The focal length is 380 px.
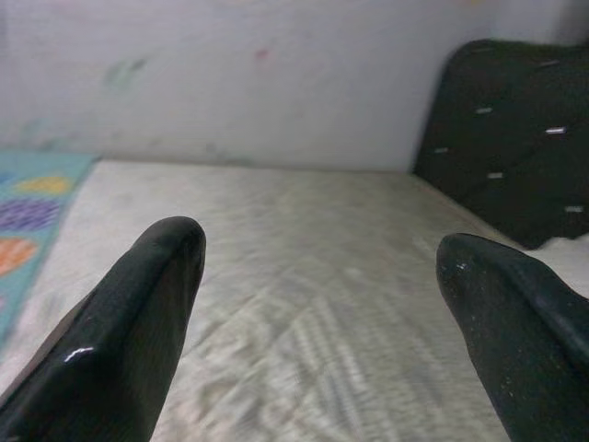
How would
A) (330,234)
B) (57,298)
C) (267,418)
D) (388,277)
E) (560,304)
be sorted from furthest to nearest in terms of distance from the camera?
(330,234), (388,277), (57,298), (267,418), (560,304)

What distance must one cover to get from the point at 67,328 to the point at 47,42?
1268 mm

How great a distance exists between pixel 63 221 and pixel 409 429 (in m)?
0.814

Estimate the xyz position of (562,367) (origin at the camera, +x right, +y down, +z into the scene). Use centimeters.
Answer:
(4.3, 2.4, 6.0)

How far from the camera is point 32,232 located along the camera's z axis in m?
0.785

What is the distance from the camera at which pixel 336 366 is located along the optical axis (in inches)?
23.73

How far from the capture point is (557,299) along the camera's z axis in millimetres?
66

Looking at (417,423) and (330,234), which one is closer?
(417,423)

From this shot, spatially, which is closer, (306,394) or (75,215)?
(306,394)

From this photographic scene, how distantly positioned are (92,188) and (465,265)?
1089 mm

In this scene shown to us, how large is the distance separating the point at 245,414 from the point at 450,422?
30.1 centimetres

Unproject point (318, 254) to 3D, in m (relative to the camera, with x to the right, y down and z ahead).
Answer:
(0.052, 0.079, 0.895)

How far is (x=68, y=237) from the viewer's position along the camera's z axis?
795 mm

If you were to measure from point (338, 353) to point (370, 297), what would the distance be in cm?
18.6

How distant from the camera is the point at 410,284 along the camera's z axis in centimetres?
85.2

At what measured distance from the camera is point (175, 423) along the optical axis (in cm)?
48.0

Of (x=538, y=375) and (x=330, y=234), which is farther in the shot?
(x=330, y=234)

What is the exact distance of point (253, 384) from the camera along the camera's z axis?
55.0cm

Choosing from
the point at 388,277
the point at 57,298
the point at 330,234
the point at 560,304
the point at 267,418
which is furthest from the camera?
the point at 330,234

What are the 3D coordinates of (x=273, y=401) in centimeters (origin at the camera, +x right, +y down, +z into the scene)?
(-3.3, 25.7, 52.9)

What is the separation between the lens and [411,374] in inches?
24.23

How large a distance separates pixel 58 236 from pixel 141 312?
874 mm

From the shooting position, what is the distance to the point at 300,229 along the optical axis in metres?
0.990
